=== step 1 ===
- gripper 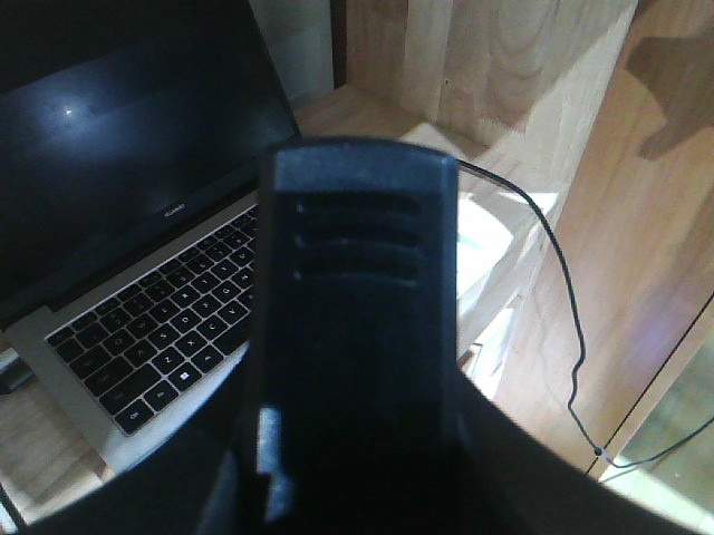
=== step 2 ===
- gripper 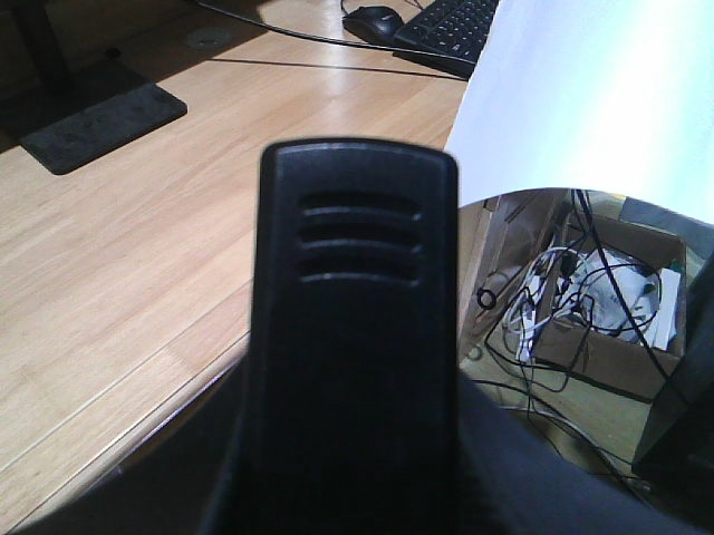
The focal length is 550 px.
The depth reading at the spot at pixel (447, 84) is 0.711 meters.
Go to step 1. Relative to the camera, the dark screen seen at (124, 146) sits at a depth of 0.438 meters.
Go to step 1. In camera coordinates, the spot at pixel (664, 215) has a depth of 0.626 meters.
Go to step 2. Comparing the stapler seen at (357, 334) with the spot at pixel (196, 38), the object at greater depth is the spot at pixel (196, 38).
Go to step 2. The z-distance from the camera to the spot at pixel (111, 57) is 0.764 meters.
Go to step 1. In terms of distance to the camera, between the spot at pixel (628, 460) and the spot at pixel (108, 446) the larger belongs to the spot at pixel (628, 460).
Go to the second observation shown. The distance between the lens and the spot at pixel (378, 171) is 0.086 meters.
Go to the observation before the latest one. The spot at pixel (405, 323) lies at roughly 0.087 meters from the camera.
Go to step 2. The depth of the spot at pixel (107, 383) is 0.413 meters.
